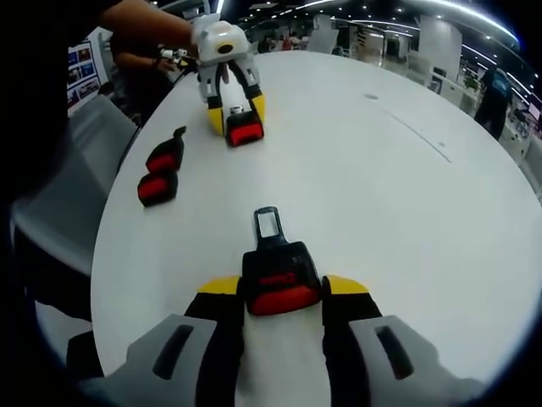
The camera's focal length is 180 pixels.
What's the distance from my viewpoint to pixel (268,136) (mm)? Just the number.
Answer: 256
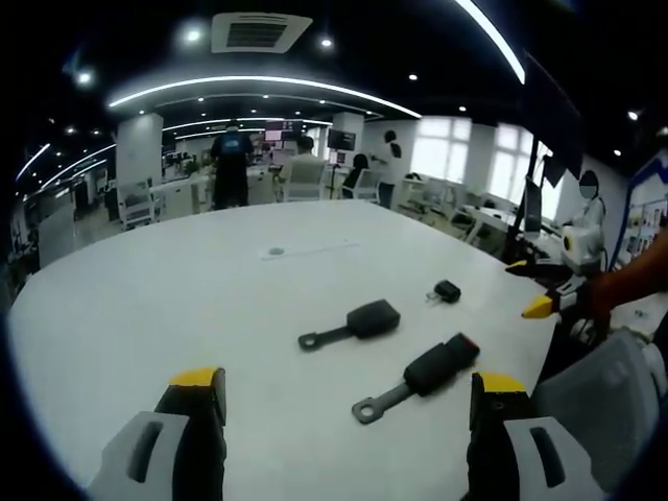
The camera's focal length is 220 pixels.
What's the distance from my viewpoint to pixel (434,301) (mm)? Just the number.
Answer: 419
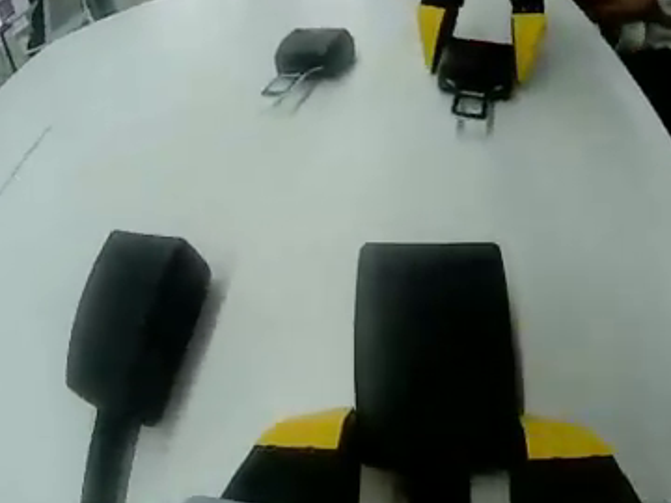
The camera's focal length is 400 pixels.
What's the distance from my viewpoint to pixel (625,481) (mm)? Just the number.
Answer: 58
